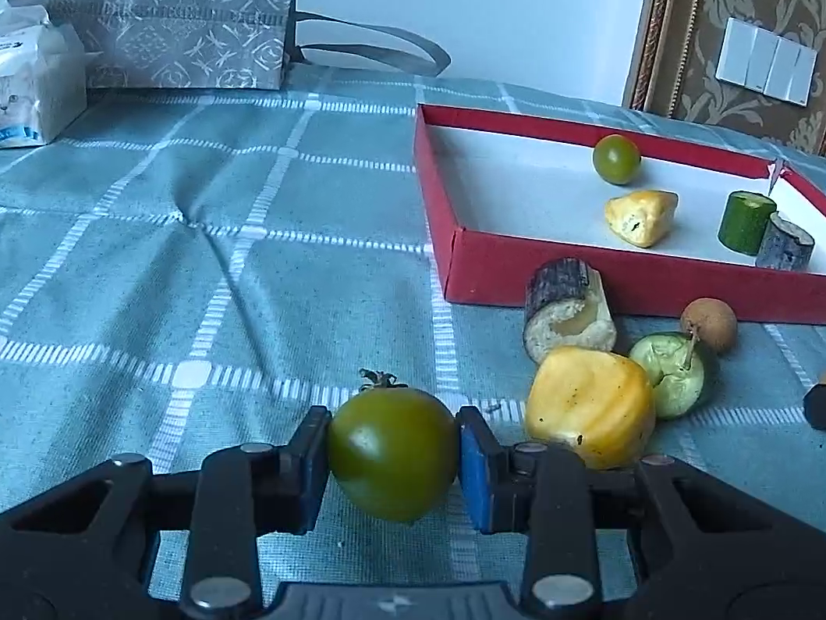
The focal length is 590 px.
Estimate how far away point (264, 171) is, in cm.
33.7
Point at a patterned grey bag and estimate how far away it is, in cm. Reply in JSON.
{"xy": [158, 16], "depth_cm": 42.7}
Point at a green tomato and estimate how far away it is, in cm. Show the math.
Location: (392, 438)
Opposite edges: (331, 420), (452, 481)
Span in pixels = √((452 − 331)² + (481 − 420)²) = 136 px
Actual span ≈ 3.2 cm
Distance from the camera = focal length × actual span ÷ span in pixels = 590 × 3.2 ÷ 136 = 13.9 cm
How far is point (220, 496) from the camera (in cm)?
8.3
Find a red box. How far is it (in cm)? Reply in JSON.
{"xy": [514, 195], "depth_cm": 34.4}
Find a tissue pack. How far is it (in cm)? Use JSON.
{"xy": [15, 90], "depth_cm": 31.4}
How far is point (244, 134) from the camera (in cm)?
39.0
